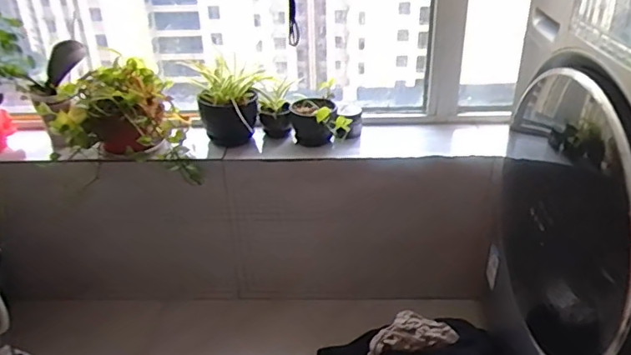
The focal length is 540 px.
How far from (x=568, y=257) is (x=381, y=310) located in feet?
1.618

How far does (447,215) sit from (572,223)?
1.106ft

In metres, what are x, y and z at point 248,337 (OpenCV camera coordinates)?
(-0.158, 0.376, 1.263)

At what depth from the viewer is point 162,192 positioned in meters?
1.197

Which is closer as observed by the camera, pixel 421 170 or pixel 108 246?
pixel 421 170

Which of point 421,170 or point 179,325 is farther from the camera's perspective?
point 179,325

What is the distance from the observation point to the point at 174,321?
50.90 inches

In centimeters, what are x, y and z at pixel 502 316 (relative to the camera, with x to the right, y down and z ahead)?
(39.2, 29.1, 112.6)

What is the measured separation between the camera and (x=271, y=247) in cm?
128.8

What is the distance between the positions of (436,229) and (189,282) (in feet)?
2.013

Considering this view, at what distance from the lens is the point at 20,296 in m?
1.316

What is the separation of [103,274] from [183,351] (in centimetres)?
28.1

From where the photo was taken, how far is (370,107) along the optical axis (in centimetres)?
126.1

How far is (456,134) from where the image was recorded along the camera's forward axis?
1.238m

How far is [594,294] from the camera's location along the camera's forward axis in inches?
30.28

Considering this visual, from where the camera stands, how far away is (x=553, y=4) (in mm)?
838

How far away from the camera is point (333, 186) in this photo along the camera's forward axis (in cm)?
119.2

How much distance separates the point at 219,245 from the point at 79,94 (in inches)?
17.91

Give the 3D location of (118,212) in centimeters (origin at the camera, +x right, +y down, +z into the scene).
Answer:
(-45.6, 8.2, 124.0)

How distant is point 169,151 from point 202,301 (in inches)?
15.72

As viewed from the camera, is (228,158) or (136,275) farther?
(136,275)
